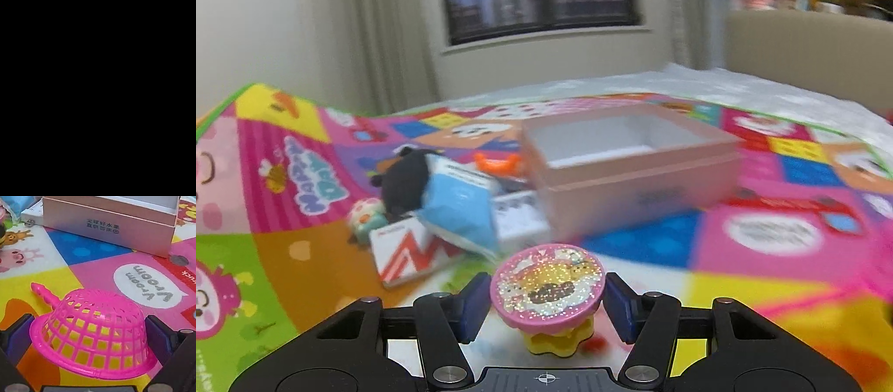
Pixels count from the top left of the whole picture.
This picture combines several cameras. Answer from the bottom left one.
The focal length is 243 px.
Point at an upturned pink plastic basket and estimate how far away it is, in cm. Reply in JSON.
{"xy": [90, 334], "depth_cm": 11.8}
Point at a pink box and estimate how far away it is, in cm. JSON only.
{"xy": [111, 204], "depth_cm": 31.3}
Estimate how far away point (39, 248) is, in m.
0.328
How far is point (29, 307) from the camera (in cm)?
23.7
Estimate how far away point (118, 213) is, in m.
0.316
